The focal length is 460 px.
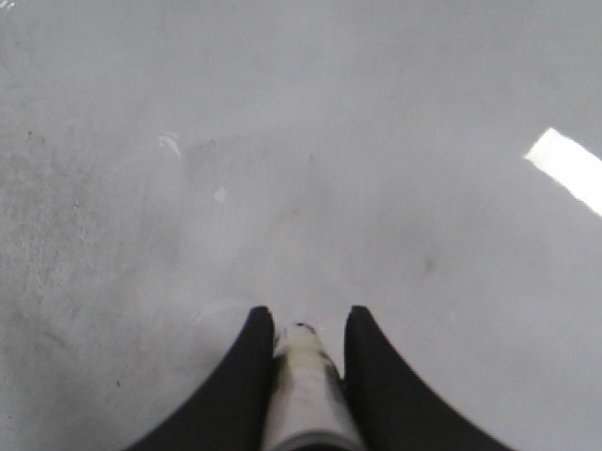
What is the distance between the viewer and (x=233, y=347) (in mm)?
96

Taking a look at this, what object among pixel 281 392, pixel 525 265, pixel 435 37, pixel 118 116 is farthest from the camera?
pixel 118 116

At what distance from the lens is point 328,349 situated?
0.093 meters

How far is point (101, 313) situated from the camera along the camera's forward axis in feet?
0.722

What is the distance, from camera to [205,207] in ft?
0.724

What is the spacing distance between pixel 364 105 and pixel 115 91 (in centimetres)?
13.4

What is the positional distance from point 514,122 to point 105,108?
202 millimetres

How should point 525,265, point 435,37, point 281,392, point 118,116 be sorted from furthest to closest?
point 118,116 → point 435,37 → point 525,265 → point 281,392

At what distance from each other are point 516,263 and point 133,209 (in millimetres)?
177

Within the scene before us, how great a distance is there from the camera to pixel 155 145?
23.5 centimetres

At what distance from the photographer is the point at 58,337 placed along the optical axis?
222 mm

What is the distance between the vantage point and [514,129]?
196 millimetres

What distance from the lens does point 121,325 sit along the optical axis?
21.6cm

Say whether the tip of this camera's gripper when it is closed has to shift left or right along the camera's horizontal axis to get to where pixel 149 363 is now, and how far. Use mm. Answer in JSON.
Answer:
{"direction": "left", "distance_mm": 71}

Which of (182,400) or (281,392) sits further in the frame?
(182,400)

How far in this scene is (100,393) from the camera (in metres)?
0.211

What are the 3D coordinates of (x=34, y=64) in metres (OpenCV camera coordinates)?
(-0.154, -0.086, 0.265)

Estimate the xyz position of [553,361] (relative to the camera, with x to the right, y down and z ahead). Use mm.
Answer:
(93, 55, 174)

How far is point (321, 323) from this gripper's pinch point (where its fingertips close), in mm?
80

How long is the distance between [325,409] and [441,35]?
0.187 metres

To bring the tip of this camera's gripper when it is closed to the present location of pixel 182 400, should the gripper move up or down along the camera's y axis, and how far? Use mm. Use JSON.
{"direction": "down", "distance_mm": 49}

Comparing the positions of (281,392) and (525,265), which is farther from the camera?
(525,265)

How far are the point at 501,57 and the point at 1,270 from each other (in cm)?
26.3

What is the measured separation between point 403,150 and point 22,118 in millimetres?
209

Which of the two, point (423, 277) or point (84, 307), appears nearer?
point (423, 277)

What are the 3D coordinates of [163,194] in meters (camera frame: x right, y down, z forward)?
(-0.070, -0.011, 0.228)

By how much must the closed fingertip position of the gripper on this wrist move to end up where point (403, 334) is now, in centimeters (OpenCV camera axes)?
(3.9, 1.6, 7.1)
